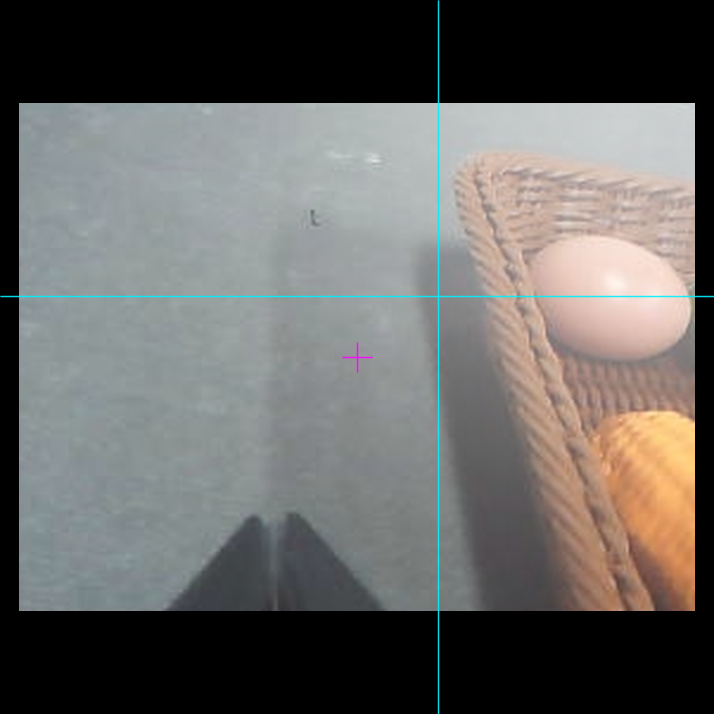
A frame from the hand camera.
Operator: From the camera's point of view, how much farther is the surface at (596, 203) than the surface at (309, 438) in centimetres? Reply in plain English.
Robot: Measured from the camera, the surface at (596, 203) sits behind the surface at (309, 438) by 7.9 cm.
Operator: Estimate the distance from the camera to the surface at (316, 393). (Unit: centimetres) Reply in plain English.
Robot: The distance from the camera to the surface at (316, 393) is 37.3 cm.
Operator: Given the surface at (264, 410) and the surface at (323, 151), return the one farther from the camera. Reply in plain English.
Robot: From the camera's viewpoint, the farther of the surface at (264, 410) and the surface at (323, 151) is the surface at (323, 151).
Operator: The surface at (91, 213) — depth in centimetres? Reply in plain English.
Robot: Judging by eye, the surface at (91, 213) is 43.9 cm from the camera.
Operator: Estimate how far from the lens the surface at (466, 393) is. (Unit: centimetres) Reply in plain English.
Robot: The depth of the surface at (466, 393) is 39.4 cm.
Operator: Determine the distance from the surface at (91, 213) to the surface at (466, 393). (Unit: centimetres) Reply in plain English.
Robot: Taking depth into account, the surface at (91, 213) and the surface at (466, 393) are 17.3 cm apart.
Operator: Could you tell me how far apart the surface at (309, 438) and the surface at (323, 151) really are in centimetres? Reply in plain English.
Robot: The vector from the surface at (309, 438) to the surface at (323, 151) has a length of 23.8 cm.
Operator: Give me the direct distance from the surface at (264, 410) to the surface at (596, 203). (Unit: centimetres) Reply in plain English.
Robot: Taking depth into account, the surface at (264, 410) and the surface at (596, 203) are 16.4 cm apart.
